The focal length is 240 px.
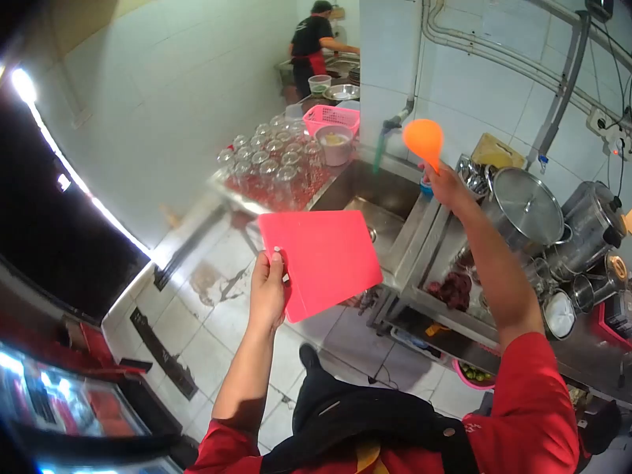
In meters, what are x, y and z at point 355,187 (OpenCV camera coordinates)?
(0.205, -0.262, 1.254)

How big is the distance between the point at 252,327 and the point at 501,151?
0.98 m

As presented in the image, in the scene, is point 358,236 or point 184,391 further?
point 184,391

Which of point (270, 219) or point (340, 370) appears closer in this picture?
point (270, 219)

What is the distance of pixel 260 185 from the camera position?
3.189 ft

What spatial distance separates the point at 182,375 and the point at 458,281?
184.7 centimetres

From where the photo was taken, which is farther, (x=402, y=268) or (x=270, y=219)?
(x=402, y=268)

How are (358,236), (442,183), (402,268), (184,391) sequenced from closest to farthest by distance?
1. (442,183)
2. (358,236)
3. (402,268)
4. (184,391)

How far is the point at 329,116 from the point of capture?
123.8cm

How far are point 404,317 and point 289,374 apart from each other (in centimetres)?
81.7

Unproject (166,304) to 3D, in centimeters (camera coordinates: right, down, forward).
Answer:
(-126.6, 55.5, 171.6)

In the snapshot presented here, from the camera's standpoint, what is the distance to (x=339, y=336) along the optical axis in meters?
1.48

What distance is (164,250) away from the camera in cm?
202.4

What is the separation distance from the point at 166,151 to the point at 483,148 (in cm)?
219.6

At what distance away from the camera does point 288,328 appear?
161.7cm

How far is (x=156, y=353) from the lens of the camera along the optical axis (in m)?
1.47

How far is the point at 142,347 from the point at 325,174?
1967 millimetres

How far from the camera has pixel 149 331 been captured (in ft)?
5.10

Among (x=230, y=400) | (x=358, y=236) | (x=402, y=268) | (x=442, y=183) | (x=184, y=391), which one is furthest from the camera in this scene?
(x=184, y=391)

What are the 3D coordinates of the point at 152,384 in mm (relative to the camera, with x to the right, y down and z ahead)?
(-1273, 1097, 1280)

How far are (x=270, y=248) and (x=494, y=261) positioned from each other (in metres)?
0.40

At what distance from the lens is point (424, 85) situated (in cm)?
70.0

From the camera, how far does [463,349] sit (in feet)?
3.16
